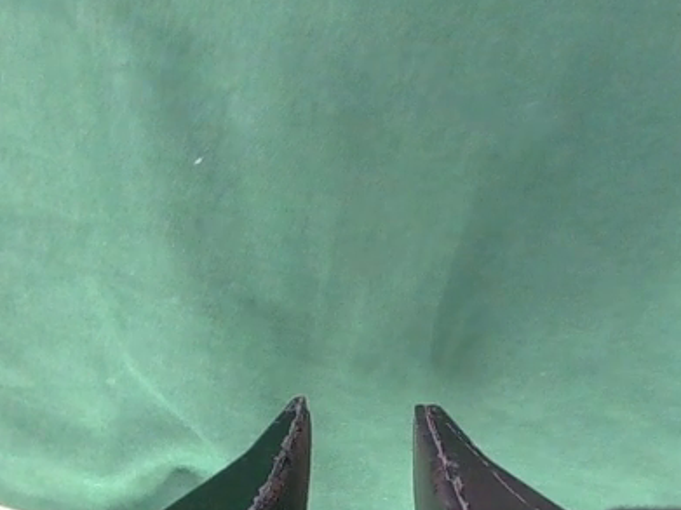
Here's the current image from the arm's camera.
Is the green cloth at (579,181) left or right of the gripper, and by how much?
4 centimeters right.

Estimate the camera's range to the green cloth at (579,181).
13 centimeters.

